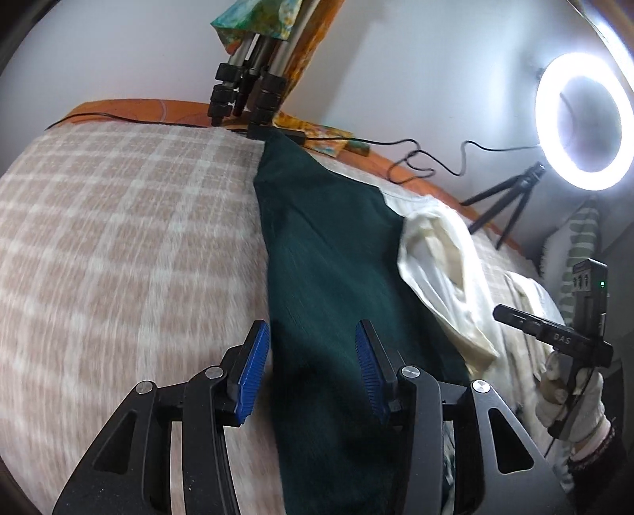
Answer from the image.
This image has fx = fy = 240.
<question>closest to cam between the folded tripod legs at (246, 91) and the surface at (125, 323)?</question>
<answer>the surface at (125, 323)</answer>
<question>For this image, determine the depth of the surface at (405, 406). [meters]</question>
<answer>Depth: 0.063 m.</answer>
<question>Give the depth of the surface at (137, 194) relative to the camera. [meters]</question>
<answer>Maybe 0.137 m.</answer>
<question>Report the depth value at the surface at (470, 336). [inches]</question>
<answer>Approximately 6.0 in.</answer>
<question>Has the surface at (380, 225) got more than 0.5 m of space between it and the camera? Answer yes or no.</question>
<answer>no</answer>
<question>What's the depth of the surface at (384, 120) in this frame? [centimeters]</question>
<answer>About 29.9 cm from the camera.</answer>
